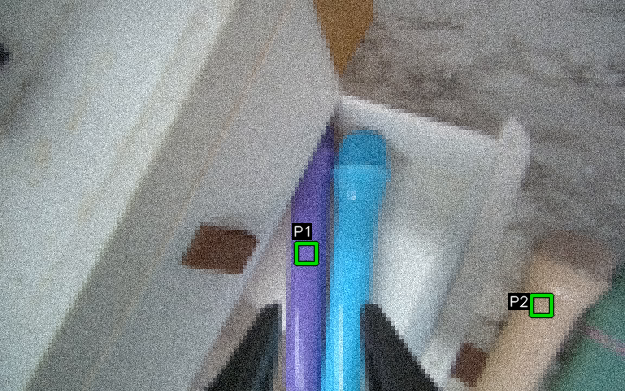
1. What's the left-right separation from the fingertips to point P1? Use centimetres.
left 0.8 cm
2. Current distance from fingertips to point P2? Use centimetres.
about 22.3 cm
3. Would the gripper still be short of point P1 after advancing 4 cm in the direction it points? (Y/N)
Y
